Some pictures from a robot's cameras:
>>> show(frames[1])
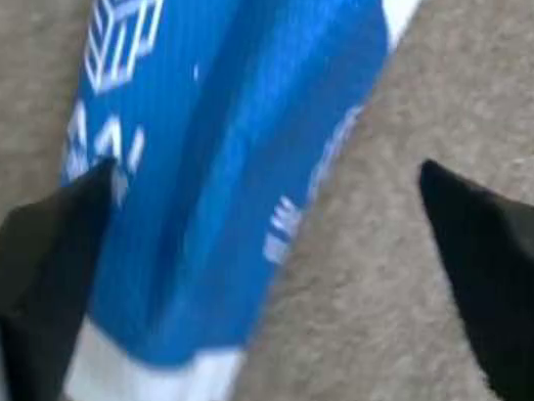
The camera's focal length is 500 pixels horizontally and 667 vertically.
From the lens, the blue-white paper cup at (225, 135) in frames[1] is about 0.146 m away.
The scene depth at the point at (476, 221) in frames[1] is 0.112 m.
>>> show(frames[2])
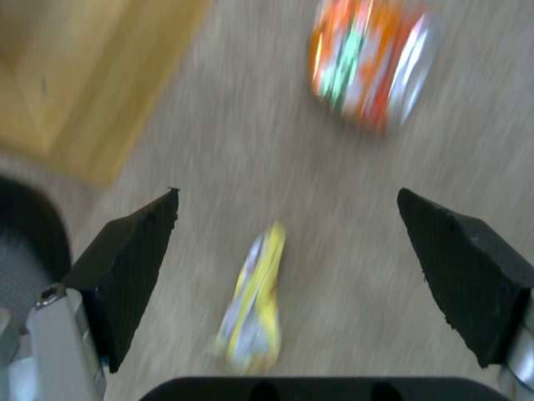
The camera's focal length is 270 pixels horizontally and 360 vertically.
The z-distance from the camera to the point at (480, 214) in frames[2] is 0.236 m.
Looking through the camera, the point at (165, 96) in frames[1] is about 0.154 m away.
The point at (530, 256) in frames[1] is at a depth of 0.097 m.
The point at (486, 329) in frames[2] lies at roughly 0.076 m from the camera.
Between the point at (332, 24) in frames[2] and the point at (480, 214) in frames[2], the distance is 0.187 m.
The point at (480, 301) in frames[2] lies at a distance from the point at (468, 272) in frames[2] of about 0.007 m.
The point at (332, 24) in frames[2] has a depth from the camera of 0.258 m.
